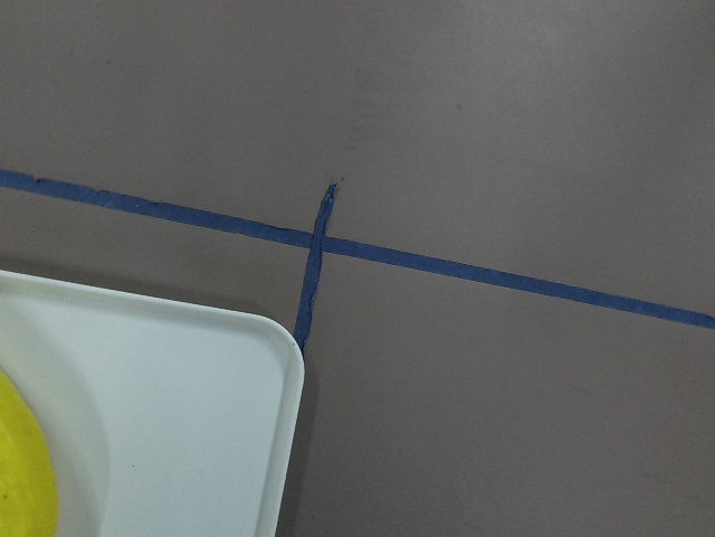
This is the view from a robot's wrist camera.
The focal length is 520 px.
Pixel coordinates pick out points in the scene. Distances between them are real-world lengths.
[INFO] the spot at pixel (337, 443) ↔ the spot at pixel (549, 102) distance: 27.4 centimeters.
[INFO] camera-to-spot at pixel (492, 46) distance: 36.3 centimeters.
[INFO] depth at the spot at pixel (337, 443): 32.1 centimeters.
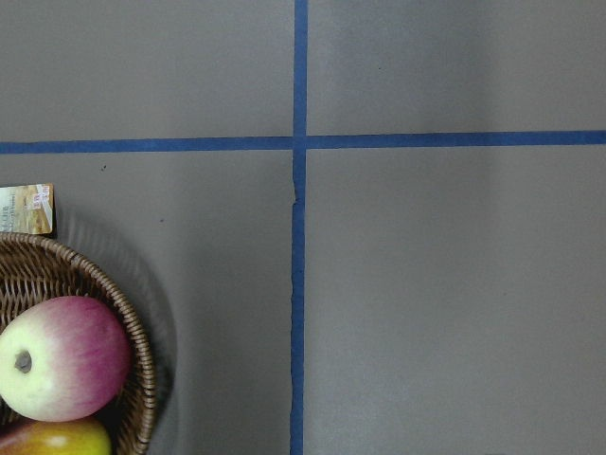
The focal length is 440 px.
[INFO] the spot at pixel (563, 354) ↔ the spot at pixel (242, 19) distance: 34.4 centimeters.
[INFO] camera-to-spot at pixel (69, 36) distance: 35.6 centimeters.
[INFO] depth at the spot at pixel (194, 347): 34.1 centimeters.
